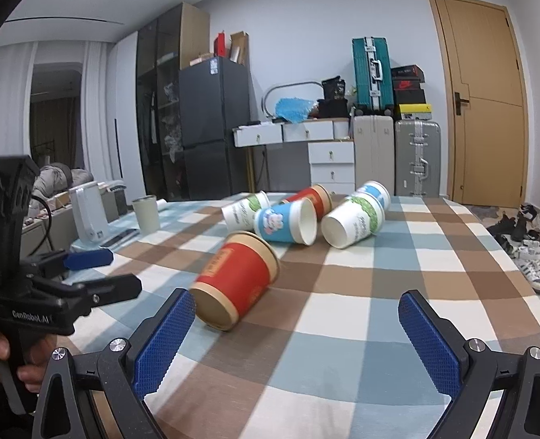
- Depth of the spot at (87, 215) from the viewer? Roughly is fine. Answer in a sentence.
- The distance between the lens and the spot at (87, 215) is 75 centimeters.
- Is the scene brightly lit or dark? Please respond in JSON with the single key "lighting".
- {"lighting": "brightly lit"}
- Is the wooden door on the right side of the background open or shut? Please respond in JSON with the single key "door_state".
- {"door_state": "shut"}
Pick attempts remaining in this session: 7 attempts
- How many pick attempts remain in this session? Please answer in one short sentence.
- There are 7 attempts remaining in this session.
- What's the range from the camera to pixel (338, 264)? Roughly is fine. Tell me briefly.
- In camera coordinates, pixel (338, 264) has a depth of 32 centimeters.
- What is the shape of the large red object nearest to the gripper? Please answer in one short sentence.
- The red object is cylindrical.
